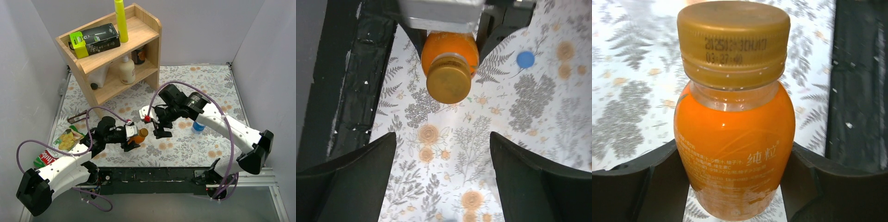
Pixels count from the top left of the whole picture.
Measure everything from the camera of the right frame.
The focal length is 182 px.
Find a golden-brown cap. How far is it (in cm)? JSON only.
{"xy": [733, 41], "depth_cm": 5.1}
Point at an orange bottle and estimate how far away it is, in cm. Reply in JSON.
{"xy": [734, 152], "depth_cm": 7.0}
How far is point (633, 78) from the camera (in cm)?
28.9
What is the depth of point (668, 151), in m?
0.094
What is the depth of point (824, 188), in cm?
6.7
